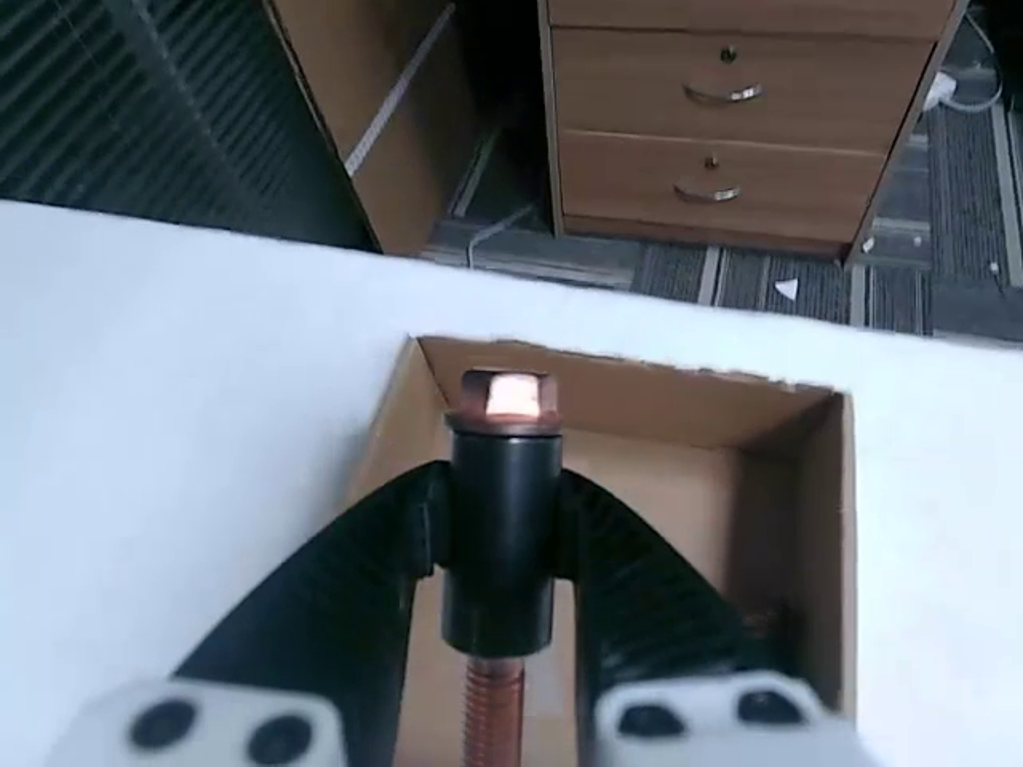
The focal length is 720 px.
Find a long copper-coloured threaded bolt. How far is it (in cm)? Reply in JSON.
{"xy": [496, 683], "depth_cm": 13.2}
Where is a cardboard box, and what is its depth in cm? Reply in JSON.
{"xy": [732, 462], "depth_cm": 27.4}
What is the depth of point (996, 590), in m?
0.240
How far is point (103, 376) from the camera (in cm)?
34.0
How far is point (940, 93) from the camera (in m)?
1.458
